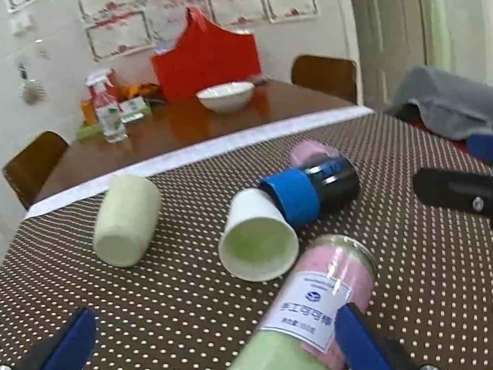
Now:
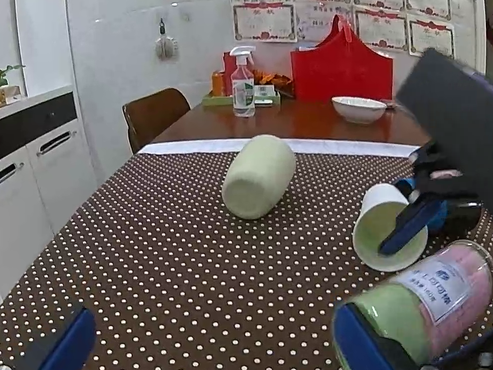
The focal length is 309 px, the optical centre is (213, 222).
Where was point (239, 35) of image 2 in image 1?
[98, 56]
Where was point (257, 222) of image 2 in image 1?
[137, 267]
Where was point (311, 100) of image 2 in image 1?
[181, 99]
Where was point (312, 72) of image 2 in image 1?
[175, 72]
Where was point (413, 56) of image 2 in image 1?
[274, 24]
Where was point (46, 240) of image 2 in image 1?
out of view
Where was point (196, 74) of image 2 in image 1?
[67, 107]
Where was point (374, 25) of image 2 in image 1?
[229, 5]
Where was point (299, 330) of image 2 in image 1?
[192, 368]
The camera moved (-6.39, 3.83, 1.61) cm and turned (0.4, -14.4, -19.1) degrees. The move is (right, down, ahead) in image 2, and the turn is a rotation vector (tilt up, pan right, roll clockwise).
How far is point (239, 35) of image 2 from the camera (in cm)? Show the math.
Match in image 1: (98, 56)
Lens distortion: too large to triangulate
Estimated depth: about 119.6 cm
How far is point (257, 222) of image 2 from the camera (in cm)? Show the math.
Match in image 1: (137, 267)
Lens distortion: small
With the camera's turn undone = (137, 267) rotated by (-0.4, 14.4, 19.1) degrees = (204, 254)
Parallax in x = 204 - 257 = -53 px
Pixels from centre = 204 - 213 = -9 px
Depth = (focal length * move right - pixels from centre * move ahead) / parallax = (309 * (-6.39) - (-9) * 1.61) / (-53) = (-1974.51 - (-14.49)) / (-53) = -1960.02 / (-53) = 37.0 cm
